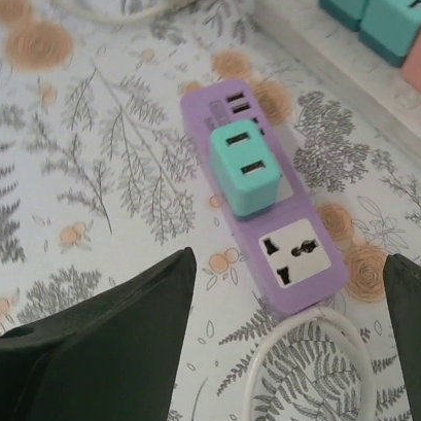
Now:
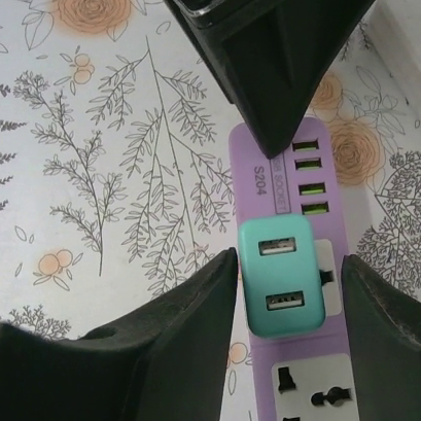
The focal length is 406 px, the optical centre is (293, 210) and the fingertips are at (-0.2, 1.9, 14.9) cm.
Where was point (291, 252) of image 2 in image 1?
[248, 140]
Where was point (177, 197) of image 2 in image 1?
[152, 164]
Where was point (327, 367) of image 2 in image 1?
[296, 230]
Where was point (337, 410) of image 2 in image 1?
[309, 254]
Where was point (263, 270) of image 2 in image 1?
[232, 154]
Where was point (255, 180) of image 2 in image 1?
[208, 127]
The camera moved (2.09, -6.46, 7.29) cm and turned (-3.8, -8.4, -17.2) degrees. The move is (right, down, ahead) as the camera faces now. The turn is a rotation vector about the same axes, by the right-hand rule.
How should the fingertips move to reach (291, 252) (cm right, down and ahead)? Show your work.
Match in image 1: (248, 140)
Lens distortion: small
With the camera's turn undone = (248, 140) rotated by (3.8, 8.4, 17.2) degrees = (334, 111)
Parallax in y = 111 - 252 = -141 px
Pixels from centre = 111 - 210 = -99 px
Depth = (focal length * move down - pixels from centre * move ahead) / parallax = (406 * (-6.46) - (-99) * 7.29) / (-141) = (-2622.76 - (-721.71)) / (-141) = -1901.05 / (-141) = 13.5 cm
Right of the camera = (x - centre x) * depth / focal length = (291 - 293) * 13.5 / 406 = -0.1 cm
Down from the camera = (y - centre y) * depth / focal length = (252 - 210) * 13.5 / 406 = 1.4 cm
Offset = (right, down, depth) - fingertips = (-0.1, 1.4, 13.5) - (-0.2, 1.9, 14.9) = (0.1, -0.5, -1.4) cm
If I closed now, would that point be between the fingertips? maybe
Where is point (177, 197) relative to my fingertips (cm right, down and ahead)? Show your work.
Match in image 1: (152, 164)
Lens distortion: small
With the camera's turn undone = (152, 164) rotated by (3.8, 8.4, 17.2) degrees = (237, 109)
Parallax in y = 109 - 197 = -88 px
Pixels from centre = 109 - 210 = -101 px
Depth = (focal length * move down - pixels from centre * move ahead) / parallax = (406 * (-6.46) - (-101) * 7.29) / (-88) = (-2622.76 - (-736.29)) / (-88) = -1886.47 / (-88) = 21.4 cm
Right of the camera = (x - centre x) * depth / focal length = (177 - 293) * 21.4 / 406 = -6.1 cm
Down from the camera = (y - centre y) * depth / focal length = (197 - 210) * 21.4 / 406 = -0.7 cm
Offset = (right, down, depth) - fingertips = (-6.1, -0.7, 21.4) - (-0.2, 1.9, 14.9) = (-5.9, -2.6, 6.5) cm
If I closed now, would that point be between the fingertips? no
